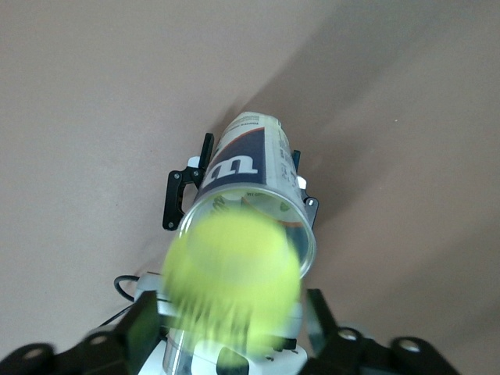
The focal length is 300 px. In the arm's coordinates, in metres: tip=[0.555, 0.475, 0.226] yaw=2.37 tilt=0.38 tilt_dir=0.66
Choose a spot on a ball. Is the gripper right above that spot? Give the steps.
Ball: pixel (235, 273)
Spot straight below the gripper: (232, 298)
Error right in the image: about 0.004 m
Error up in the image: about 0.029 m
Image right, in the arm's axes = (cos(yaw), sin(yaw)) = (cos(2.37), sin(2.37)) = (-0.717, 0.697)
Image up, in the arm's axes = (-sin(yaw), cos(yaw)) = (-0.697, -0.717)
Move = error right * image right + error up * image up = 0.004 * (-0.717, 0.697) + 0.029 * (-0.697, -0.717) = (-0.023, -0.018) m
Target = tip + move = (0.555, 0.475) + (-0.023, -0.018) = (0.532, 0.457) m
Length of the move = sqrt((-0.023)^2 + (-0.018)^2) = 0.029 m
Lined up (within 0.02 m)? 0.029 >= 0.02, so no
